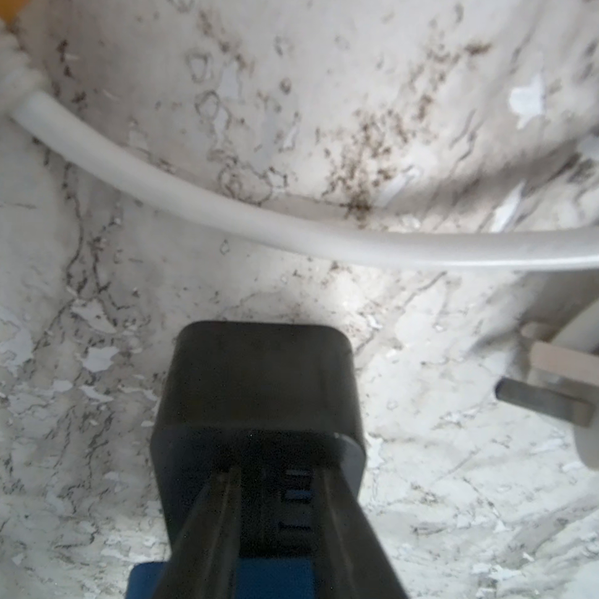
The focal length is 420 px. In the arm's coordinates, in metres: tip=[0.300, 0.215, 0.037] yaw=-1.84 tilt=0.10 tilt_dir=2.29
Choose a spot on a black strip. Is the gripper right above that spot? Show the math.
Black strip: pixel (259, 382)
Going straight down, the gripper lands at: (266, 498)
Error right in the picture ≈ -0.003 m
Error up in the picture ≈ 0.021 m
Picture right, in the arm's axes = (cos(yaw), sin(yaw)) = (cos(-1.84), sin(-1.84)) = (-0.266, -0.964)
Picture up, in the arm's axes = (-sin(yaw), cos(yaw)) = (0.964, -0.266)
Move = error right × picture right + error up × picture up = -0.003 × (-0.266, -0.964) + 0.021 × (0.964, -0.266) = (0.021, -0.003) m
Goal = tip + move = (0.300, 0.215) + (0.021, -0.003) = (0.321, 0.212) m
Distance to move = √(0.021² + (-0.003)²) = 0.021 m
Lined up (within 0.02 m)? 0.021 ≥ 0.02, so no
